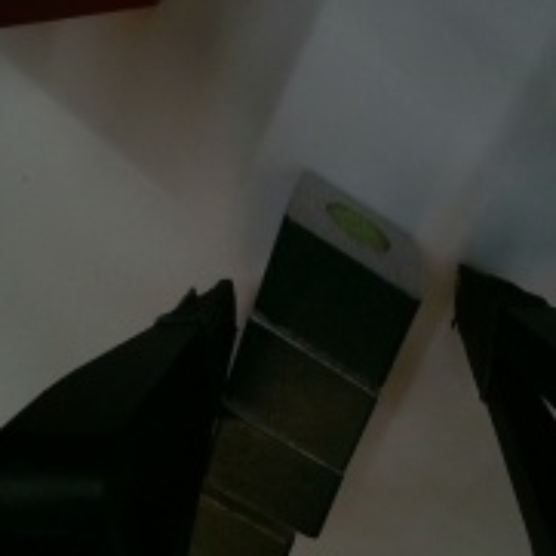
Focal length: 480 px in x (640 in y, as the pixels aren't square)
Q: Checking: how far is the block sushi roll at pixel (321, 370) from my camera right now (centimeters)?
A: 12.7 cm
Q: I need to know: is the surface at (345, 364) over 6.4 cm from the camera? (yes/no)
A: yes
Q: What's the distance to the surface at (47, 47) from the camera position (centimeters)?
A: 15.9 cm
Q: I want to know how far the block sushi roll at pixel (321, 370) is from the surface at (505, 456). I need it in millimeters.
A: 48 mm
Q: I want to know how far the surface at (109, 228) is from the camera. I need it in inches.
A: 7.0 in
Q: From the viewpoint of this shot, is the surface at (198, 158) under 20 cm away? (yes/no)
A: yes
